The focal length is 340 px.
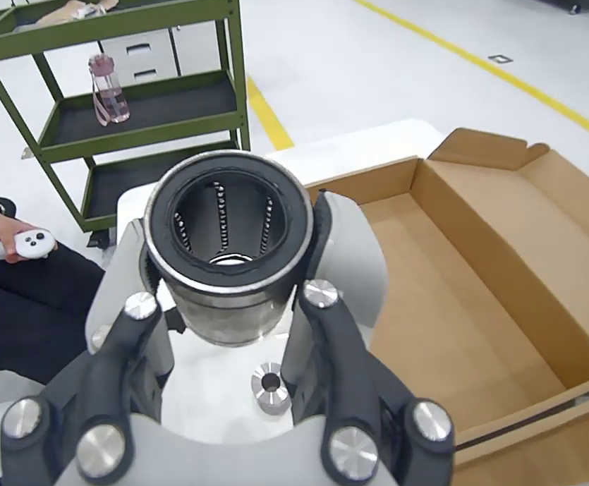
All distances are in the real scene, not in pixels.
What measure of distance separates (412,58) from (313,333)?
2.510m

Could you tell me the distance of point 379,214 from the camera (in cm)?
51.5

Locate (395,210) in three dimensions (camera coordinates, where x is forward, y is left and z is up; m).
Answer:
(0.519, -0.145, 0.049)

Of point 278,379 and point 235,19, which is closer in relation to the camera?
point 278,379

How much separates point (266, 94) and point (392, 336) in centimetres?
186.5

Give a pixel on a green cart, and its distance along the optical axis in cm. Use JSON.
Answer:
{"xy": [141, 94], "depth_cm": 115.8}

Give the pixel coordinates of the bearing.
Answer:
(231, 255)

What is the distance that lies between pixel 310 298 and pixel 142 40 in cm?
197.9

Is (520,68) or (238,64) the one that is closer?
(238,64)

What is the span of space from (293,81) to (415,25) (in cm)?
121.3

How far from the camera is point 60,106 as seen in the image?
1084 mm

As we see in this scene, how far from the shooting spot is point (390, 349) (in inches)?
15.52

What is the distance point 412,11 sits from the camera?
271.1 centimetres

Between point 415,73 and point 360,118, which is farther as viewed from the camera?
point 415,73

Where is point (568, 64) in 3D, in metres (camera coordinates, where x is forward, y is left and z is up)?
(2.048, -1.629, 1.053)

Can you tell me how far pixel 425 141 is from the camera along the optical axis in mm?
616

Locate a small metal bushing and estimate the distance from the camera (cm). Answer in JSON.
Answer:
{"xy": [271, 385], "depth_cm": 32.7}

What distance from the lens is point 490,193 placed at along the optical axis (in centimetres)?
47.7

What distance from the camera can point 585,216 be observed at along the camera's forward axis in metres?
0.509

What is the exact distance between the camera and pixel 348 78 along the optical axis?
2.029 metres
